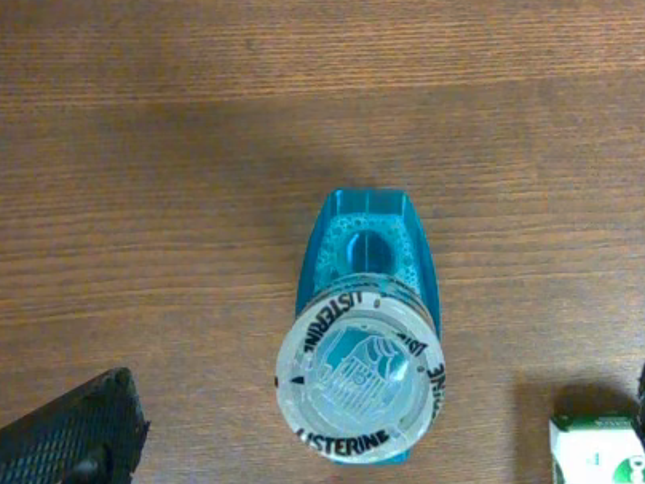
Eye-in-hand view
[request] Tap the bottle at (364, 408) on its side farthest from the green Dettol soap pack at (602, 465). Does it scoot left or right as the camera sees it?
A. right B. left
[reply] A
[request] If every pixel's x were replaced by width minus x, which side would the green Dettol soap pack at (602, 465) land on, right or left?
A. left B. right
[reply] A
[request] In a camera frame with z pointing forward, is the z-offset from the bottle at (364, 408) to the green Dettol soap pack at (602, 465) positive or negative?
A. positive B. negative
[reply] A
[request] If the camera's far clipping plane were pulled steadily inward, which of the green Dettol soap pack at (602, 465) or the bottle at (364, 408) would get clipped first?
A. the green Dettol soap pack B. the bottle
[reply] A
